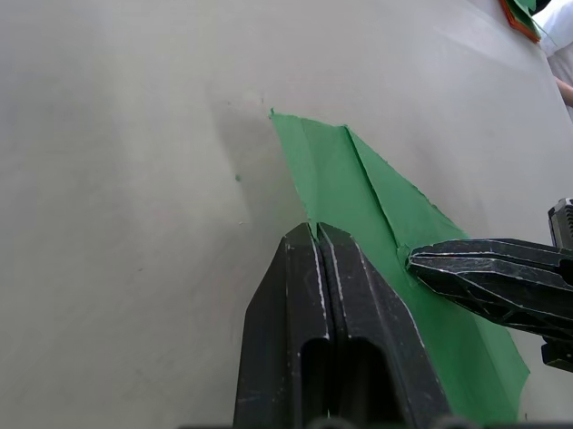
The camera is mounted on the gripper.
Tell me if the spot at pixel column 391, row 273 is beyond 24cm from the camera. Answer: Nope.
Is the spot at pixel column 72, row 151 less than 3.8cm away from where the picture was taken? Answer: Nope.
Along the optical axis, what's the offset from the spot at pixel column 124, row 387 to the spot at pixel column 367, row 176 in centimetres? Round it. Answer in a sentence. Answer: The difference in camera distance, the spot at pixel column 367, row 176 minus the spot at pixel column 124, row 387, is 6cm.
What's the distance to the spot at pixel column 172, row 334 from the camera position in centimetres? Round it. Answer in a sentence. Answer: From where the picture was taken, the spot at pixel column 172, row 334 is about 10cm away.
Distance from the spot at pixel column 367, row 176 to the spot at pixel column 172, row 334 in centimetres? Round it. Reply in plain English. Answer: Straight-line distance, the spot at pixel column 172, row 334 to the spot at pixel column 367, row 176: 10cm.
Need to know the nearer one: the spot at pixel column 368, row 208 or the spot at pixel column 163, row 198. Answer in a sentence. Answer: Of the spot at pixel column 368, row 208 and the spot at pixel column 163, row 198, the shallower in depth is the spot at pixel column 163, row 198.
